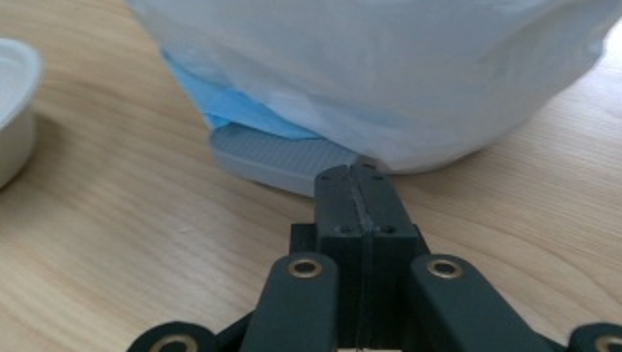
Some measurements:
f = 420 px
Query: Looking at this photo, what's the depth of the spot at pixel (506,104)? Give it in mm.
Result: Somewhere near 128 millimetres.
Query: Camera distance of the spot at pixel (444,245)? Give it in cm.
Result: 16.8 centimetres from the camera.
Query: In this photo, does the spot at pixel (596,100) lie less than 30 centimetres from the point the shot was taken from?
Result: yes
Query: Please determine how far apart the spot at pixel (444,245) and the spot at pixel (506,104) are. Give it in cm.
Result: Just about 6.4 centimetres.
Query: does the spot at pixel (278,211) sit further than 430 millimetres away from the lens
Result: no
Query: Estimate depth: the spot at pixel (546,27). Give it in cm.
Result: Close to 10.8 centimetres.
